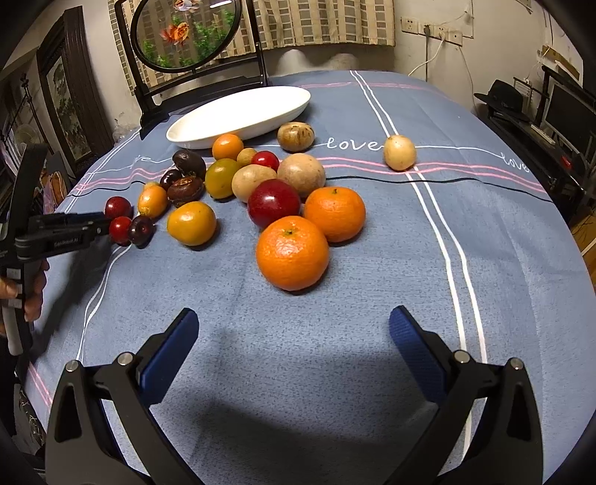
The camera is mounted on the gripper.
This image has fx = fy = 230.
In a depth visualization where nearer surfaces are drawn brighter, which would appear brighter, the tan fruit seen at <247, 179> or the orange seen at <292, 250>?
the orange

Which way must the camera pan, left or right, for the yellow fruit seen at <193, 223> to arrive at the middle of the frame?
left

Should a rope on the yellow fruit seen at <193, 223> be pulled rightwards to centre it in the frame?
yes

